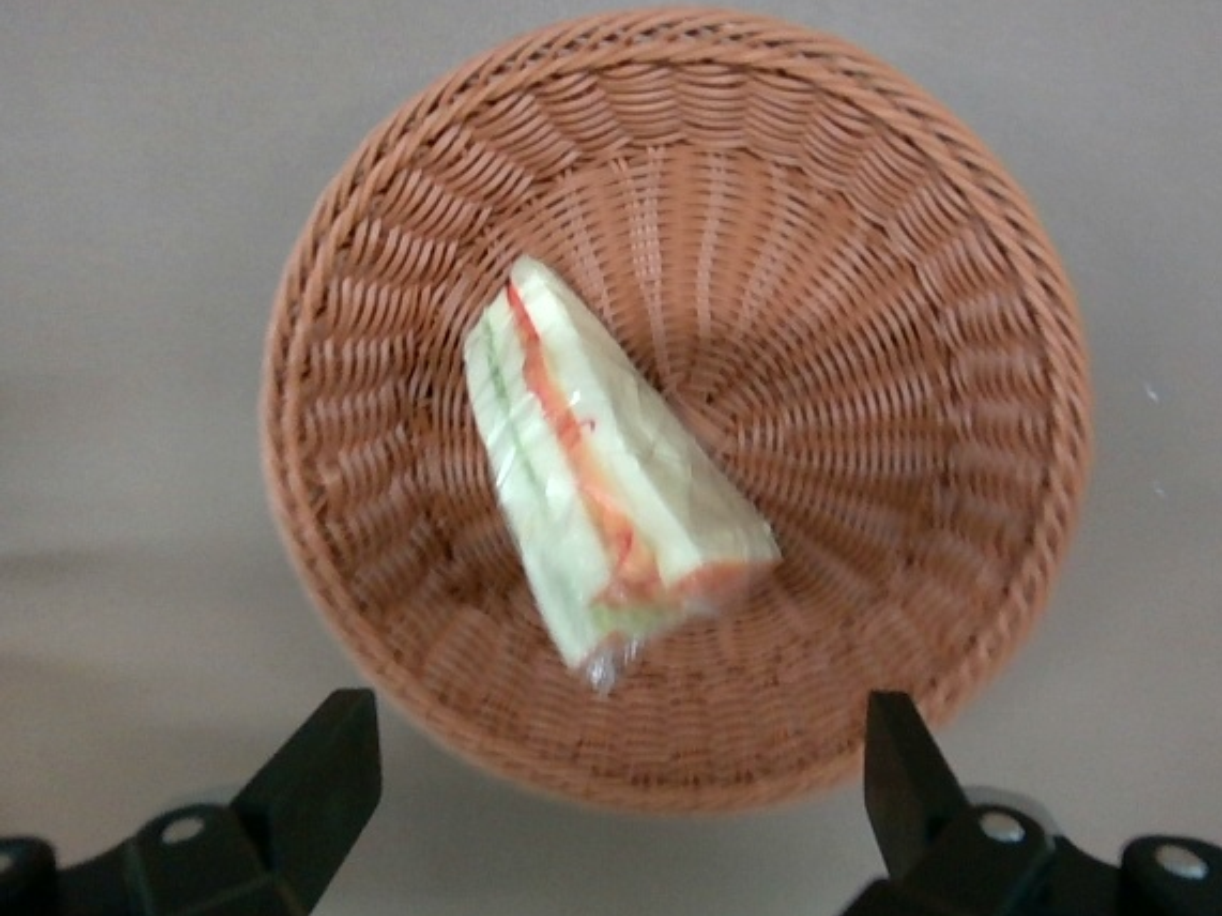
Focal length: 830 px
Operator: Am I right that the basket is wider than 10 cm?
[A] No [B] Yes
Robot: B
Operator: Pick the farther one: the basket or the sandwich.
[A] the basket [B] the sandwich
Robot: A
